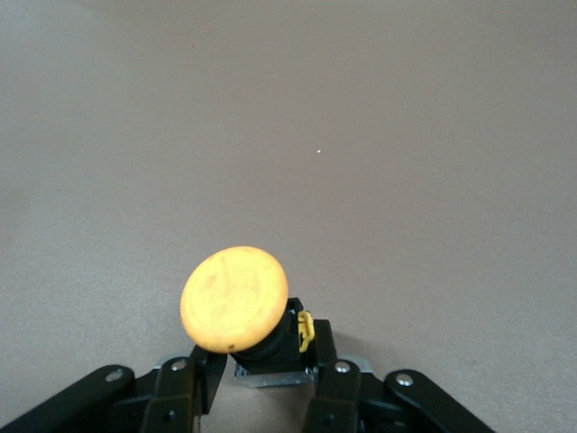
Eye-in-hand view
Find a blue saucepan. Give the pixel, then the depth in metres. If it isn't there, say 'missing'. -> missing
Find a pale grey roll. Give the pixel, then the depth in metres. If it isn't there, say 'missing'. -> missing
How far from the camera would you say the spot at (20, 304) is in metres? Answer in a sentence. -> The spot at (20, 304) lies at roughly 0.215 m from the camera.
